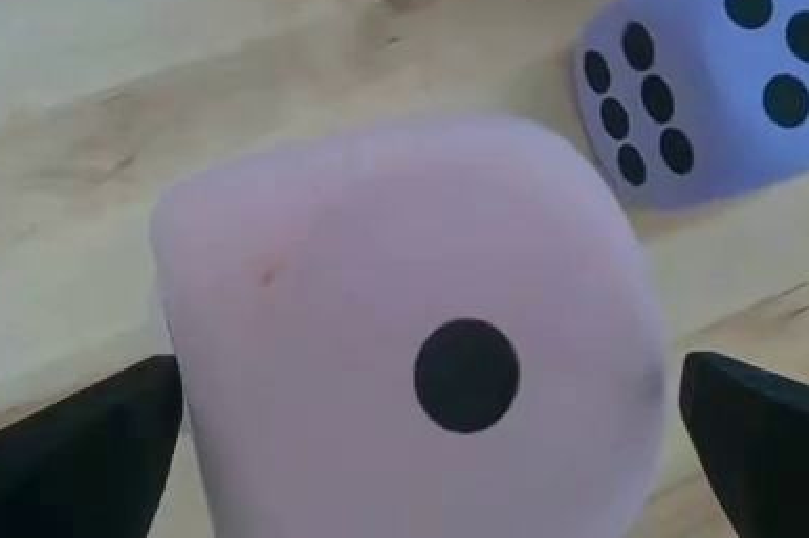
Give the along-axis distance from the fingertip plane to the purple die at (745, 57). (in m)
0.119
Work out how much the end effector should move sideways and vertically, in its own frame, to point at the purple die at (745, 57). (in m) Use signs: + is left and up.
[-0.102, +0.041]
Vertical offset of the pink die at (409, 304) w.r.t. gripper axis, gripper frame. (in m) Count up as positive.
+0.011
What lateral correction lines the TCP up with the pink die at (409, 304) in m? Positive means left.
+0.005
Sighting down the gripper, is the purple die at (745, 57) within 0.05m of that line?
no
